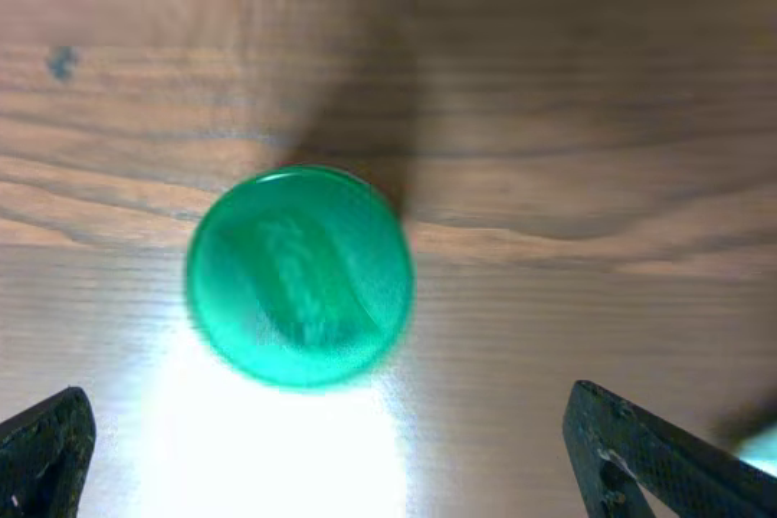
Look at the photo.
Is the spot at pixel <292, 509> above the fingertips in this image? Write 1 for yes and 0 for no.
0
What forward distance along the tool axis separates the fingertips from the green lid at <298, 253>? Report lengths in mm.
46
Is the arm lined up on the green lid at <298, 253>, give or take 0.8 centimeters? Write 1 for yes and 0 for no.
0
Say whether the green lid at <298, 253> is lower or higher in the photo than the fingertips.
higher
